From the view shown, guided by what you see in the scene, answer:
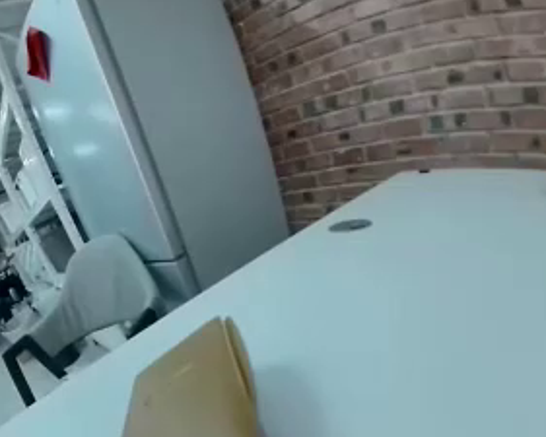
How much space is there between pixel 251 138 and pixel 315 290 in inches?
34.36

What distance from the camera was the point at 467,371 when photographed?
0.14 m

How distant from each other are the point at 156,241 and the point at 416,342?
700mm

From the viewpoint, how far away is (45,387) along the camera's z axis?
1.40 meters

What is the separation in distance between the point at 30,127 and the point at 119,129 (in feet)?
1.98

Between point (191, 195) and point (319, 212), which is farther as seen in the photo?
point (319, 212)

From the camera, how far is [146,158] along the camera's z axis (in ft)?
2.32

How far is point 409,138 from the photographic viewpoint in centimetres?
93.5

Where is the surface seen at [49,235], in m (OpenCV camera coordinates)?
(-1.399, 0.017, 1.566)

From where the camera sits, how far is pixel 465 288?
223mm

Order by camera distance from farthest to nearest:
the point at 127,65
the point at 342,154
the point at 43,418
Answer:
1. the point at 342,154
2. the point at 127,65
3. the point at 43,418

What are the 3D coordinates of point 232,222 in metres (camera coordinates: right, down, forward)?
(-0.126, 0.009, 0.937)

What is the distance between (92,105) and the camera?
27.32 inches

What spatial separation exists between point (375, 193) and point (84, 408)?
628 millimetres

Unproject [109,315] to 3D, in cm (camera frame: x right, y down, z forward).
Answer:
(-52.2, 28.8, 80.7)

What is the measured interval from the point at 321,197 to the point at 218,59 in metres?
0.59

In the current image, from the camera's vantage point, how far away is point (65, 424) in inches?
5.41

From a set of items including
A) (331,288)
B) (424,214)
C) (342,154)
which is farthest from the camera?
(342,154)

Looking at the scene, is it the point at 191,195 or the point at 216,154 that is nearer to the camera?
the point at 191,195

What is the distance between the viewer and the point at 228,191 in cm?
94.0

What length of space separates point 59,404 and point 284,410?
0.18 metres

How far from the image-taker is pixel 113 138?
2.281 feet
